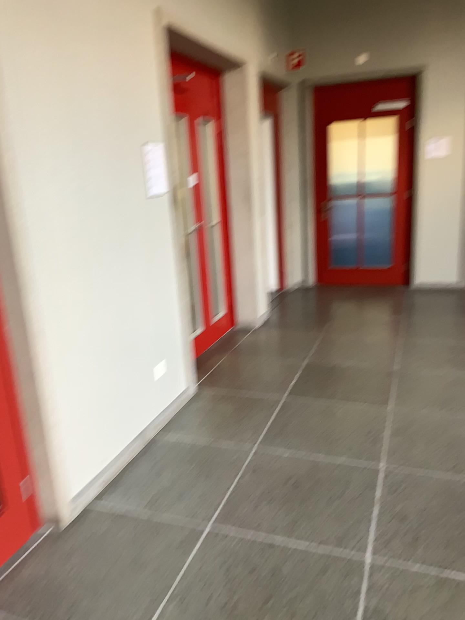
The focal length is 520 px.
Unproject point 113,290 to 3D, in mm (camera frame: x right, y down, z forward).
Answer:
(-642, -94, 2770)

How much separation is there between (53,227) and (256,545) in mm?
1634

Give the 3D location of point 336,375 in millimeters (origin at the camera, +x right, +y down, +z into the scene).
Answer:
(778, 507, 3889)

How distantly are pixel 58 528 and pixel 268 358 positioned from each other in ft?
7.69

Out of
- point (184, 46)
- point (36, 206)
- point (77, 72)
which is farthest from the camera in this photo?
point (184, 46)

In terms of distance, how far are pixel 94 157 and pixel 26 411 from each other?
126 cm

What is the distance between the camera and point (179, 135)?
3.99 metres

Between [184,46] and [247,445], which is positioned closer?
[247,445]

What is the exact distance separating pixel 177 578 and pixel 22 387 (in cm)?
100

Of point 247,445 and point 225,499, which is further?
point 247,445

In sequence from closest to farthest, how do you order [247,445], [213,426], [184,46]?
[247,445], [213,426], [184,46]

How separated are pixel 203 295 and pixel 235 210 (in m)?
0.96

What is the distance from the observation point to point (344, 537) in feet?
7.21

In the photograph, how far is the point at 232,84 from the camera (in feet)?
15.2

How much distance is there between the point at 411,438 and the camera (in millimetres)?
2936

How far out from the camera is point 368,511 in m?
2.36

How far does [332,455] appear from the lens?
9.26ft

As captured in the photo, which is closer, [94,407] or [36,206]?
[36,206]

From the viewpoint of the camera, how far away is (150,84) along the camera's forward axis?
3.09m

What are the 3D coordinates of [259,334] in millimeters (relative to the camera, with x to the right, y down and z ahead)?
(247, 250, 4957)

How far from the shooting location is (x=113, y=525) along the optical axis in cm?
235

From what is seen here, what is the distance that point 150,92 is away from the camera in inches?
122

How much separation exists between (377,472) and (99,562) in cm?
140
